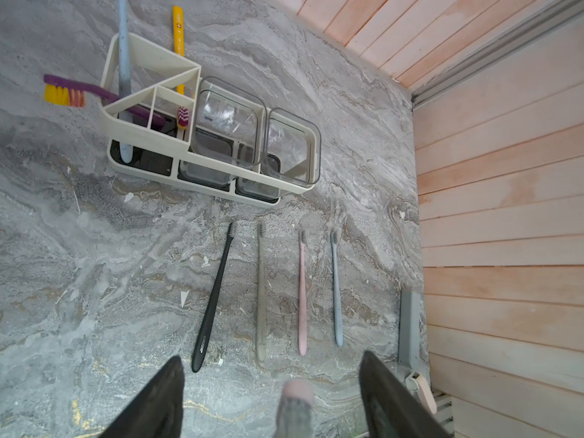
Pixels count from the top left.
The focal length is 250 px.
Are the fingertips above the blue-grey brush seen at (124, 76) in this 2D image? No.
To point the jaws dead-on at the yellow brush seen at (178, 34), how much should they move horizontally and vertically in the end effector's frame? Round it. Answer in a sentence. Centering the claw on the yellow brush seen at (178, 34) means moving it 13 cm left and 15 cm up.
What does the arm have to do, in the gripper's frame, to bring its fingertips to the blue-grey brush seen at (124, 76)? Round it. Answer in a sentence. Measured from the fingertips in the gripper frame, the blue-grey brush seen at (124, 76) lies 12 cm left, 10 cm up and 17 cm forward.
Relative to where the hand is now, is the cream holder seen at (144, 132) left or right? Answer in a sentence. To reach the cream holder seen at (144, 132), the hand has to go left.
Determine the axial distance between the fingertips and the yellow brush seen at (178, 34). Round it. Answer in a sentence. The approach depth from the fingertips to the yellow brush seen at (178, 34) is about 34 cm.
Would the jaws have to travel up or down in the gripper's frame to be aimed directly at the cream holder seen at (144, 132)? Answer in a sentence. In the gripper frame, pointing straight at the cream holder seen at (144, 132) requires the gripper to move up.
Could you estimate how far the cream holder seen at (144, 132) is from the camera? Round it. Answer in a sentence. The cream holder seen at (144, 132) has a depth from the camera of 20 cm.
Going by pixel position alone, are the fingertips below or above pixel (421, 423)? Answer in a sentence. In the picture, the fingertips are above pixel (421, 423).
